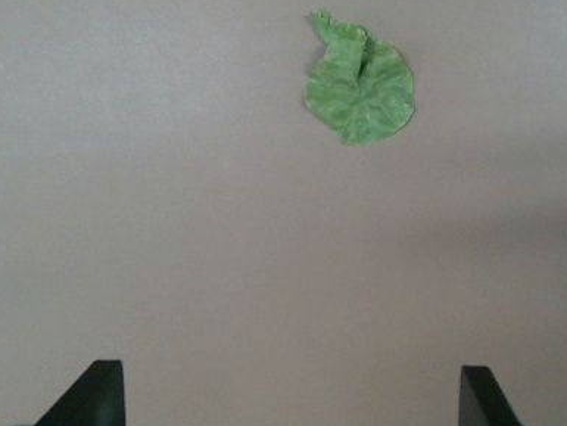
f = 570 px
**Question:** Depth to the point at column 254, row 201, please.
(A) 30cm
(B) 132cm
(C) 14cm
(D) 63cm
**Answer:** D

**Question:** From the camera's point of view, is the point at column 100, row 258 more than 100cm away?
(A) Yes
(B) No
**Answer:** B

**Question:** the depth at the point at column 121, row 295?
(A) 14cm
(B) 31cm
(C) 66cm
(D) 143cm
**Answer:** C

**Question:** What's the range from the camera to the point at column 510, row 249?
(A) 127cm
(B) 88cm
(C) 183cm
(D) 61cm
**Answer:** D

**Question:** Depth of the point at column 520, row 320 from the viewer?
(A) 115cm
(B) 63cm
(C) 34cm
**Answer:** B

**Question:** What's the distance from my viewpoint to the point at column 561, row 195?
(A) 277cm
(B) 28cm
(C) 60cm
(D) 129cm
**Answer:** C

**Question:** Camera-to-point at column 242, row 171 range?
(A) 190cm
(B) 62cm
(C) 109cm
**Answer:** B

